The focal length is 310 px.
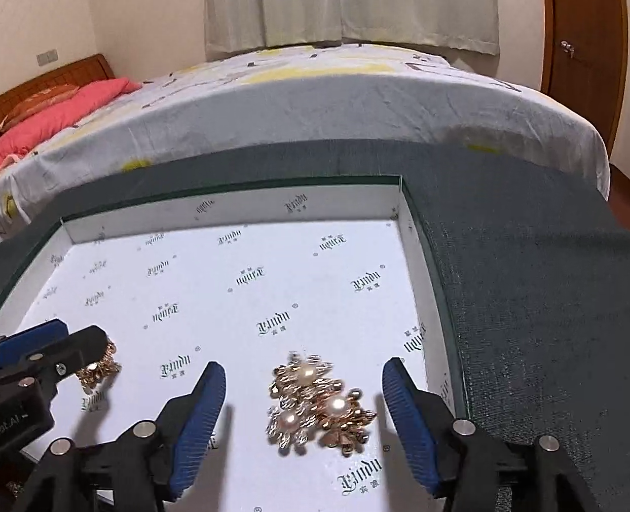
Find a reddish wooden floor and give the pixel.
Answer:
(629, 198)

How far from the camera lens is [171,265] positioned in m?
0.210

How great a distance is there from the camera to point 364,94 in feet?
1.282

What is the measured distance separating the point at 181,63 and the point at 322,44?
89.6 cm

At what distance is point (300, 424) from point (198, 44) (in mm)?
2100

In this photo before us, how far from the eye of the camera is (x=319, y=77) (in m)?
0.395

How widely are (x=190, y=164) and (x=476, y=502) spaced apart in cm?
46.1

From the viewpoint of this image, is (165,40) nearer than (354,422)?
No

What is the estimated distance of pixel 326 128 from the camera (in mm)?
419

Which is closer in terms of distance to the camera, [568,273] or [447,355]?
[447,355]

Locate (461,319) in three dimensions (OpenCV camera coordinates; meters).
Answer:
(0.082, 0.033, 0.156)

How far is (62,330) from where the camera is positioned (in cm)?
13.8

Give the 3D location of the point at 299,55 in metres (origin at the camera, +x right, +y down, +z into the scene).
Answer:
(-0.052, -0.771, 1.007)

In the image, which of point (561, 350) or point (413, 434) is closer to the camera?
point (413, 434)

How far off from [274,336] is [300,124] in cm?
35.2

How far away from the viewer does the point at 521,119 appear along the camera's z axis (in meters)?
0.359

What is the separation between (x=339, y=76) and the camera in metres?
0.390

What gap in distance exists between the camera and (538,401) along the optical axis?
0.368 feet
